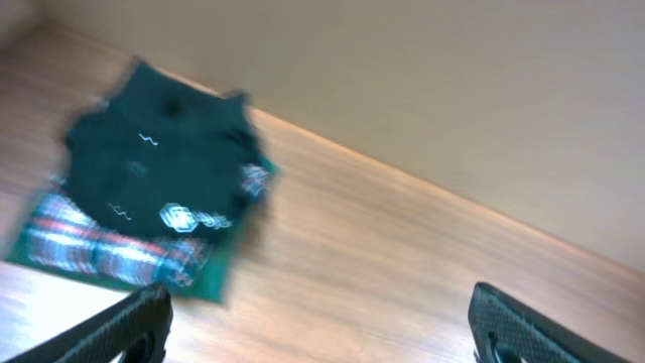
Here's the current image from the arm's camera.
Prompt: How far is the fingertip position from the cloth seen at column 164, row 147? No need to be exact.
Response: approx. 32 centimetres

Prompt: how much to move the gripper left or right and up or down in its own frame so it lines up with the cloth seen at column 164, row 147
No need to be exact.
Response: left: 17 centimetres, down: 5 centimetres

